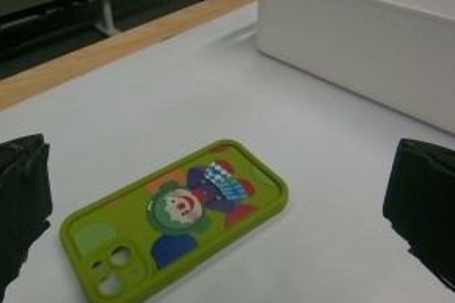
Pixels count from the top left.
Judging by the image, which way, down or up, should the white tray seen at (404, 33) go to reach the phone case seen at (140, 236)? Down.
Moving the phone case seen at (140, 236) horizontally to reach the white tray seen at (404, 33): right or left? Right.
